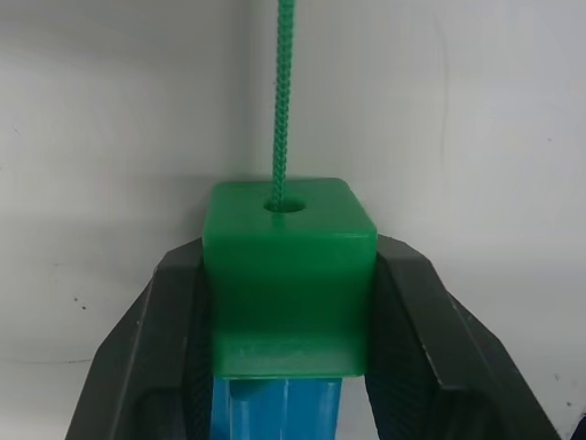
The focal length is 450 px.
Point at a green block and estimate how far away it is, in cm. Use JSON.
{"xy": [290, 274], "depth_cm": 7.4}
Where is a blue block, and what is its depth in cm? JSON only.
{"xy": [275, 426], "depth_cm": 9.9}
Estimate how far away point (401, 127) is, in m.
0.088
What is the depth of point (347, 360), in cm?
8.1
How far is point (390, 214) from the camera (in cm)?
9.6
